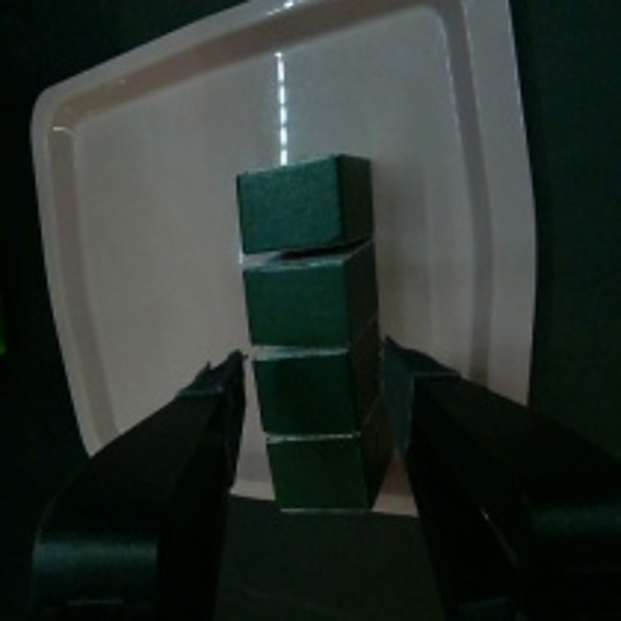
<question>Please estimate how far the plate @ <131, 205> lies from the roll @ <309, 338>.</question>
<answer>12.1cm</answer>
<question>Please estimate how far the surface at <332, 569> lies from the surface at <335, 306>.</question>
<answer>11.0cm</answer>
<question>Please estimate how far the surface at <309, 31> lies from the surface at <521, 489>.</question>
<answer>14.5cm</answer>
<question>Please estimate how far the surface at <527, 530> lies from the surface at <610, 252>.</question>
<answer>10.3cm</answer>
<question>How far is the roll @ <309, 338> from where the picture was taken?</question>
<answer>15.1cm</answer>
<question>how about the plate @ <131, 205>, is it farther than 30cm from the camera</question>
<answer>no</answer>
